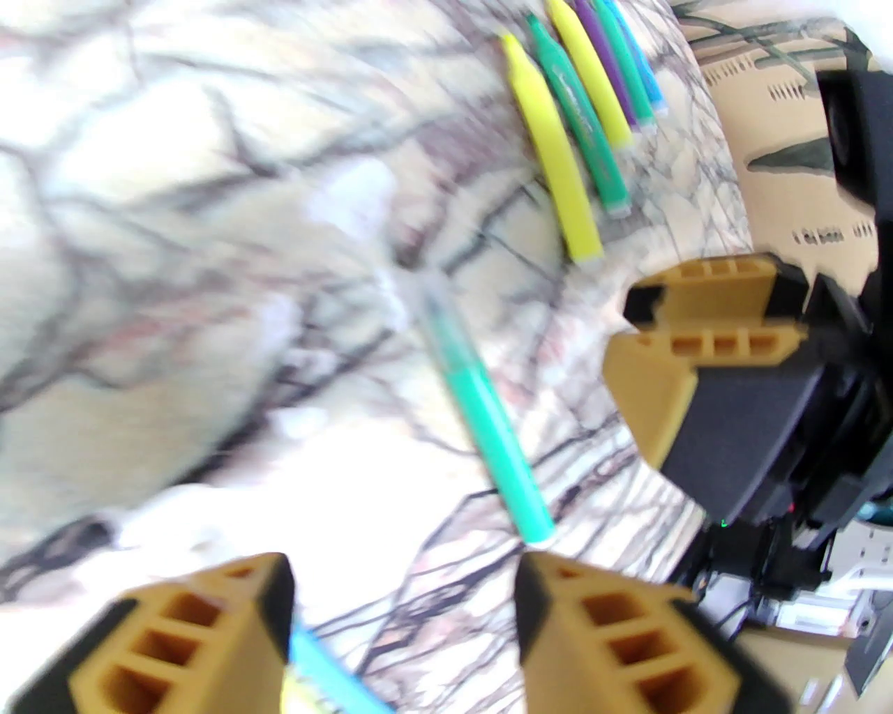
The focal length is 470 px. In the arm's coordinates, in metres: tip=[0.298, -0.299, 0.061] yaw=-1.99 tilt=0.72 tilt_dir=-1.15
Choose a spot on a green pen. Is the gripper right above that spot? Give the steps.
Green pen: at (426, 291)
Going straight down, the gripper lands at: (292, 494)
Gap right in the picture: about 0.049 m
Gap up in the picture: about 0.067 m
Picture right, in the arm's axes = (cos(yaw), sin(yaw)) = (cos(-1.99), sin(-1.99)) = (-0.407, -0.913)
Picture up, in the arm's axes = (-sin(yaw), cos(yaw)) = (0.913, -0.407)
Move = gap right * picture right + gap up * picture up = 0.049 * (-0.407, -0.913) + 0.067 * (0.913, -0.407) = (0.041, -0.072) m
Target = tip + move = (0.298, -0.299) + (0.041, -0.072) = (0.339, -0.371) m
Distance to move = sqrt(0.041^2 + (-0.072)^2) = 0.083 m
Lined up (within 0.02 m)? 0.083 >= 0.02, so no
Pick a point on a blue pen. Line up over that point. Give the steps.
Blue pen: at (649, 80)
Going straight down, the gripper lands at: (292, 494)
Gap right in the picture: about 0.239 m
Gap up in the picture: about 0.241 m
Picture right, in the arm's axes = (cos(yaw), sin(yaw)) = (cos(-1.99), sin(-1.99)) = (-0.407, -0.913)
Picture up, in the arm's axes = (-sin(yaw), cos(yaw)) = (0.913, -0.407)
Move = gap right * picture right + gap up * picture up = 0.239 * (-0.407, -0.913) + 0.241 * (0.913, -0.407) = (0.123, -0.316) m
Target = tip + move = (0.298, -0.299) + (0.123, -0.316) = (0.421, -0.615) m
Distance to move = sqrt(0.123^2 + (-0.316)^2) = 0.339 m
Lined up before the move (within 0.02 m)? 0.339 >= 0.02, so no
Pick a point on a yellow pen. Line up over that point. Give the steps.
Yellow pen: at (528, 85)
Going straight down, the gripper lands at: (292, 494)
Gap right in the picture: about 0.099 m
Gap up in the picture: about 0.168 m
Picture right, in the arm's axes = (cos(yaw), sin(yaw)) = (cos(-1.99), sin(-1.99)) = (-0.407, -0.913)
Picture up, in the arm's axes = (-sin(yaw), cos(yaw)) = (0.913, -0.407)
Move = gap right * picture right + gap up * picture up = 0.099 * (-0.407, -0.913) + 0.168 * (0.913, -0.407) = (0.113, -0.159) m
Target = tip + move = (0.298, -0.299) + (0.113, -0.159) = (0.411, -0.458) m
Distance to move = sqrt(0.113^2 + (-0.159)^2) = 0.195 m
Lined up before the move (within 0.02 m)? 0.195 >= 0.02, so no
